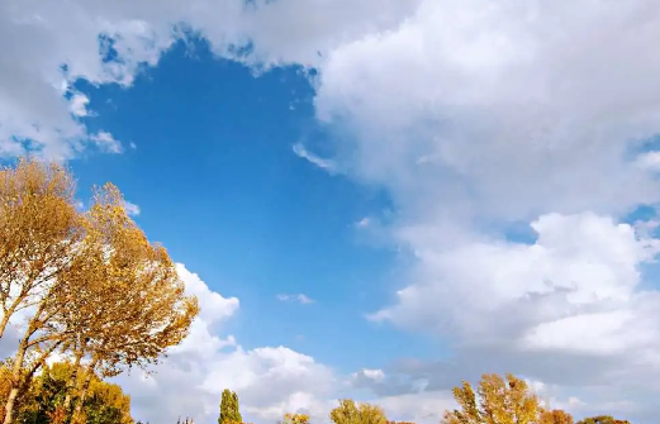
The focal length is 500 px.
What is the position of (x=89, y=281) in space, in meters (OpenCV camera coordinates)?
(-10.89, 3.42, 21.71)

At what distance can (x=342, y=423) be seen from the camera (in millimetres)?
42641

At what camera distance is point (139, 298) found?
2345 cm

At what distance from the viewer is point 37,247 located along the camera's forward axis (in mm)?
20840

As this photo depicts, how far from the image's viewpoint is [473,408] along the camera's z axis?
141 ft

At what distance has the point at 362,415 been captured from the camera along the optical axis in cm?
4250

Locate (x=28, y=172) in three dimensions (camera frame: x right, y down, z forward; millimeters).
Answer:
(-12887, -1329, 21186)

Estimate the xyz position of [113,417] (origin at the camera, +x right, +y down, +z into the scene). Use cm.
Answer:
(-1440, 1387, 3050)

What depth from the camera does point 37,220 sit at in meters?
20.7

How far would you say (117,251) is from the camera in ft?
78.2

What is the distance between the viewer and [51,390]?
25.8 metres

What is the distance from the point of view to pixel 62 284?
21.2m
